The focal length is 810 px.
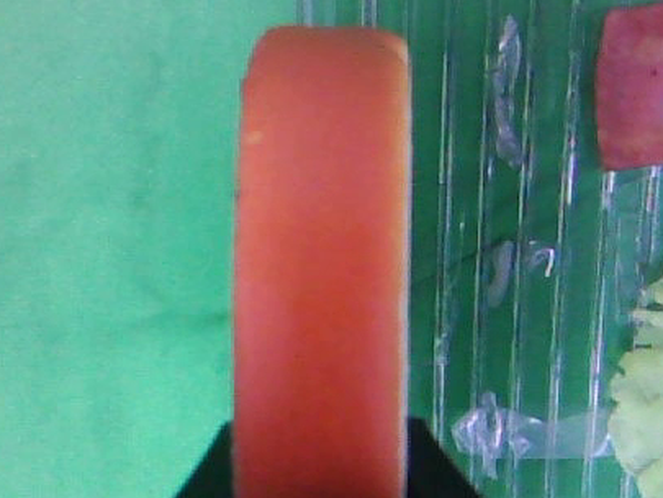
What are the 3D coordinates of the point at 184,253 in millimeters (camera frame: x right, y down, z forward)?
(-42, 1, 228)

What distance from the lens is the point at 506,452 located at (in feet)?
0.776

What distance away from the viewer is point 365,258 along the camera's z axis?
0.280 ft

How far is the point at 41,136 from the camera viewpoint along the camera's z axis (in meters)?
0.222

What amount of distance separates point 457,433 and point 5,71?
0.162 metres

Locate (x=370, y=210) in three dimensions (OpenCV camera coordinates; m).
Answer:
(0.004, -0.004, 0.086)

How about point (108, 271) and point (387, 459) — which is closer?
point (387, 459)

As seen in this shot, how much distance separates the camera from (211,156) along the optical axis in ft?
0.730

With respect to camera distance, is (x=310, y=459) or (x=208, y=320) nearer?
(x=310, y=459)

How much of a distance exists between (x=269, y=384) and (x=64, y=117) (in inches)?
6.29

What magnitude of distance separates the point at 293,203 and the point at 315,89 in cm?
1.3

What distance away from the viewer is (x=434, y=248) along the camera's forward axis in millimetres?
226

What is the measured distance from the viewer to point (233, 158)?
8.76 inches

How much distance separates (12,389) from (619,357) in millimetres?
176

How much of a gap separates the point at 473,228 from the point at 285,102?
14.5 cm

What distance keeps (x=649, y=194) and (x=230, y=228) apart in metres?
0.115

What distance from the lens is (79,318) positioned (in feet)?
0.760

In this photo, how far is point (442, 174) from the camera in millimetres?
223

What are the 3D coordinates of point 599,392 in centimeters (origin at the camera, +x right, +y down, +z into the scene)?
(7.7, 4.1, 23.2)

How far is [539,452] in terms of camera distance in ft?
0.775

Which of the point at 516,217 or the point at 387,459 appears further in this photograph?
the point at 516,217
